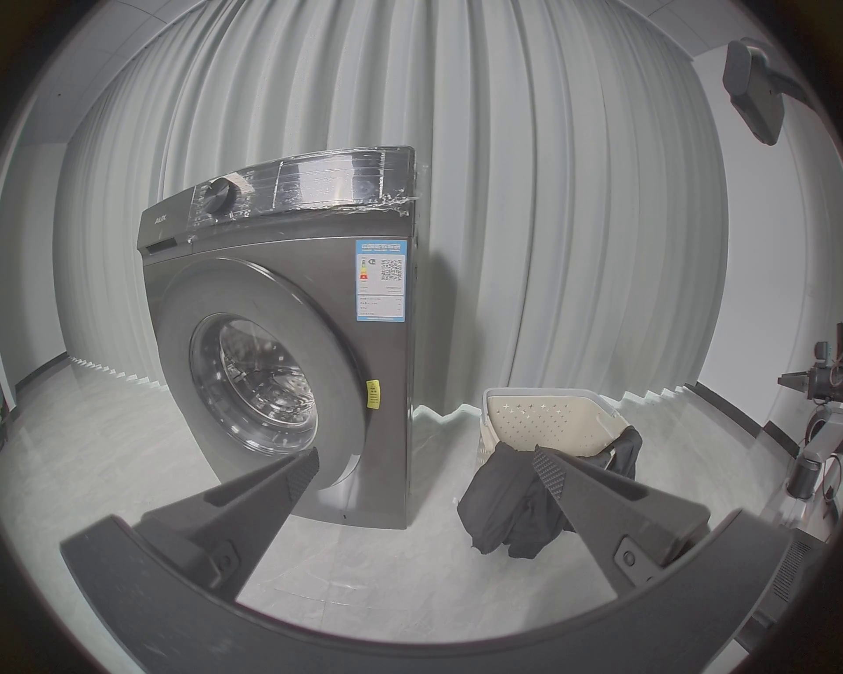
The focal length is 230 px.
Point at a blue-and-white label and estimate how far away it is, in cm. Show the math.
Position in the image: (382, 281)
Endpoints: (379, 321), (382, 239)
Apparent size = sqrt((382 - 379)**2 + (321 - 239)**2) = 82 px
True size ~ 11.2 cm
Distance = focal length * true size / apparent size = 230 * 11.2 / 82 = 31.4 cm
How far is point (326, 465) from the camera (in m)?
0.368
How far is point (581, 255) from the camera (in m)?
0.832
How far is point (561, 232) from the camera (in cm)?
76.4
